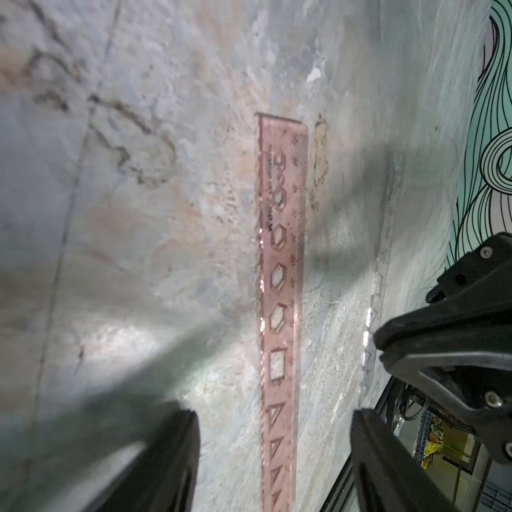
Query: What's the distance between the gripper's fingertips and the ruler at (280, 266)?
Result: about 5.7cm
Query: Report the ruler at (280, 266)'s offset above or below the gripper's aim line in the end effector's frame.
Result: 2.9cm up
